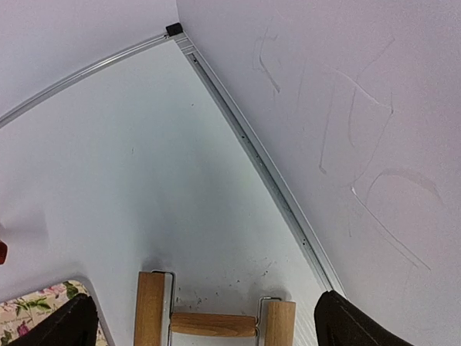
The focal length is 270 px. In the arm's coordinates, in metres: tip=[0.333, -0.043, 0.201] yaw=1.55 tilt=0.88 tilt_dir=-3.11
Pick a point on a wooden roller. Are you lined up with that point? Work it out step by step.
Wooden roller: pixel (214, 324)
Spot straight below the gripper: (222, 293)
Error right in the image ≈ -0.008 m
Error up in the image ≈ -0.033 m
Image right, in the arm's axes = (cos(yaw), sin(yaw)) = (cos(1.55), sin(1.55)) = (0.021, 1.000)
Image up, in the arm's axes = (-sin(yaw), cos(yaw)) = (-1.000, 0.021)
Move = error right * image right + error up * image up = -0.008 * (0.021, 1.000) + (-0.033) * (-1.000, 0.021) = (0.033, -0.009) m
New position = tip + move = (0.333, -0.043) + (0.033, -0.009) = (0.366, -0.052) m
Distance to move = sqrt(0.033^2 + (-0.009)^2) = 0.034 m
Lined up (within 0.02 m)? 0.034 >= 0.02, so no
